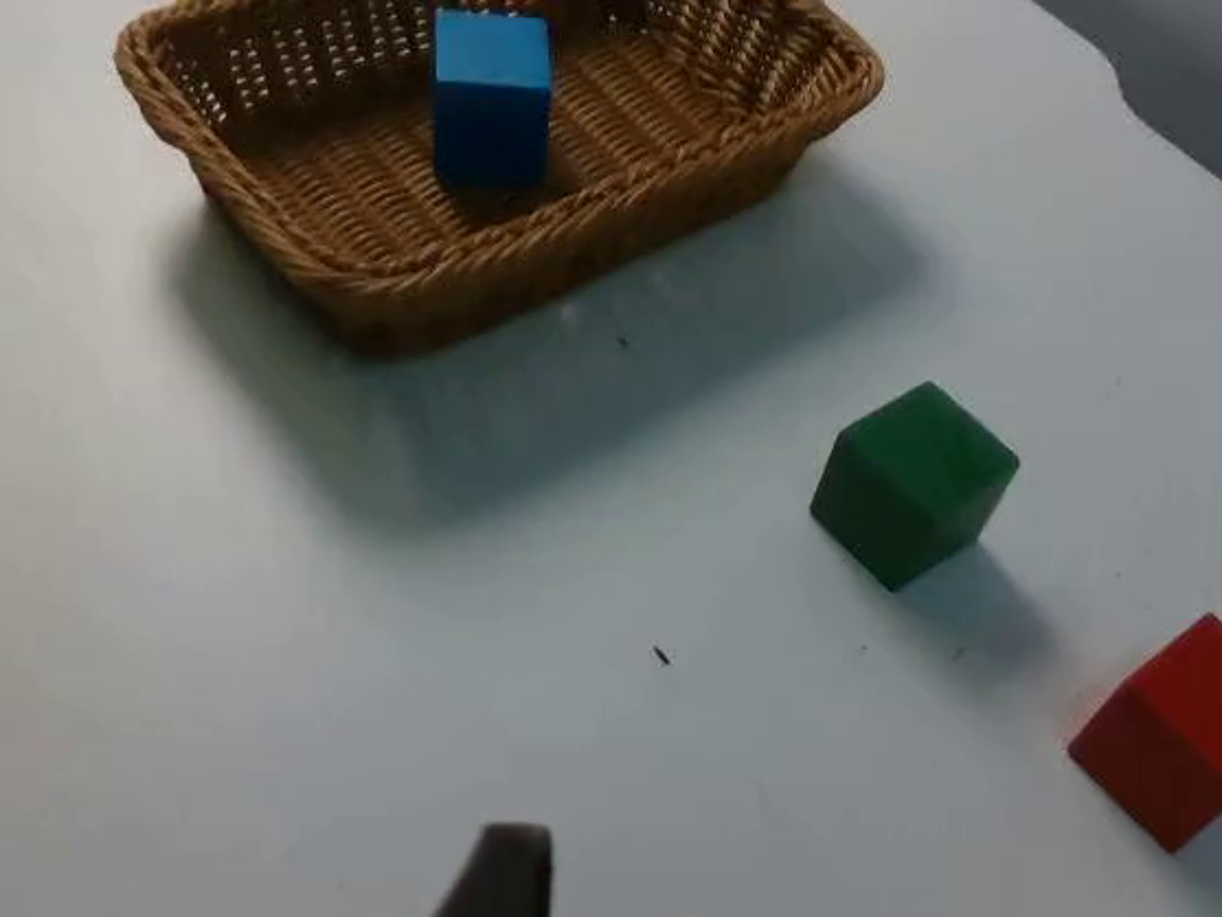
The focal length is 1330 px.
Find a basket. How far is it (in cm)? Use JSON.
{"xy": [619, 185], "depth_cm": 53.5}
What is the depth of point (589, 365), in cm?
57.0
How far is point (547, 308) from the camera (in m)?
0.59
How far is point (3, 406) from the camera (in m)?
0.52
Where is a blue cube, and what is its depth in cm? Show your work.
Position in the image: (490, 93)
Edges: (433, 99), (551, 99)
Apparent size = 551 - 433 = 118 px
Real size ≈ 5.0 cm
Distance from the camera = focal length * real size / apparent size = 1330 * 5.0 / 118 = 56.4 cm
